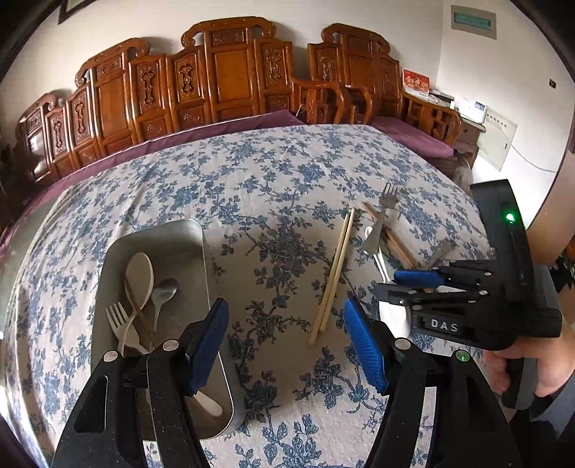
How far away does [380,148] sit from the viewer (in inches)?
19.96

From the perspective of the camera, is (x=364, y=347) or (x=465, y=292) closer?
(x=364, y=347)

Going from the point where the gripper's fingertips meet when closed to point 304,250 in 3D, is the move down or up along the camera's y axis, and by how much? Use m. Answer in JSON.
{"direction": "up", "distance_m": 0.028}

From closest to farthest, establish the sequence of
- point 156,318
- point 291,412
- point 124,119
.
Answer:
1. point 291,412
2. point 156,318
3. point 124,119

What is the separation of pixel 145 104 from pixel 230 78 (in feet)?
1.603

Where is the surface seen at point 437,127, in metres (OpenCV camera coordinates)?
(0.934, -0.730, 0.993)

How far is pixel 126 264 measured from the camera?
0.695ft

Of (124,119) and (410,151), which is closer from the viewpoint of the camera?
(410,151)

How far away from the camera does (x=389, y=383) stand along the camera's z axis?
2.37 inches

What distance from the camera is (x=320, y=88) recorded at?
748mm

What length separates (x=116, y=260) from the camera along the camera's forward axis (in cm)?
19.7

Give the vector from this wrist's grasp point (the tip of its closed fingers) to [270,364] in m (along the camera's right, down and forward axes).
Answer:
(-0.015, 0.071, 0.044)

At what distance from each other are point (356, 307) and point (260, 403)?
0.124m

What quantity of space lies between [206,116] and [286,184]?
96.7 centimetres

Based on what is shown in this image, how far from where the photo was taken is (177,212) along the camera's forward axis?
31.6 centimetres

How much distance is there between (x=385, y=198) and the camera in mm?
344

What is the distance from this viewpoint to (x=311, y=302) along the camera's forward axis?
0.715 ft

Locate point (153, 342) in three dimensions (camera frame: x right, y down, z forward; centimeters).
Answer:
(-13.2, 9.7, 17.5)

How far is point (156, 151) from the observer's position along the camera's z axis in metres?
0.791

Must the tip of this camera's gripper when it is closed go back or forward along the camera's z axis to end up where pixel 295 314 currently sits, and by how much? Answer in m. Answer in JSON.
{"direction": "forward", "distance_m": 0.079}

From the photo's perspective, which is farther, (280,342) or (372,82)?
(372,82)

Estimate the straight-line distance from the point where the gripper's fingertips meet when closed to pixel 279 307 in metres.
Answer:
0.089

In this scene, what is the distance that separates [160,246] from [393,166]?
478 mm

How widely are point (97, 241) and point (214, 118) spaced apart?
1008 millimetres

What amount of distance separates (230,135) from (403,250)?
52.1 centimetres

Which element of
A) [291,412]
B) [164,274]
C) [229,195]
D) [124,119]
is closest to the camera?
[291,412]

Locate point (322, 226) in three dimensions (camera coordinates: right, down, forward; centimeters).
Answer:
(4.8, -2.5, 29.6)
